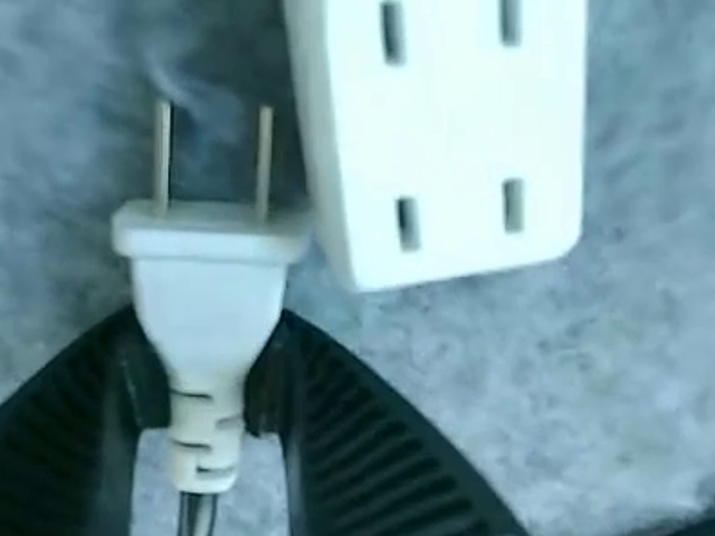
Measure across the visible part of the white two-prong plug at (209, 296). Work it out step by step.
Actual size ≈ 1.9 cm
Endpoints: (131, 273), (279, 318)
Size in the image = √((279 − 131)² + (318 − 273)²) = 155 px
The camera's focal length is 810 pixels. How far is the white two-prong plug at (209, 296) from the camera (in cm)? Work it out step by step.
Distance = focal length × actual size / size in the image = 810 × 1.9 / 155 = 9.9 cm
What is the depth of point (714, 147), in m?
0.104
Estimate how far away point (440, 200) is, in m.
0.087
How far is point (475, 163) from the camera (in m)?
0.086
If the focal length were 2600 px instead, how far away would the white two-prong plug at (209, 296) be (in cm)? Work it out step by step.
Distance = focal length × actual size / size in the image = 2600 × 1.9 / 155 = 31.9 cm
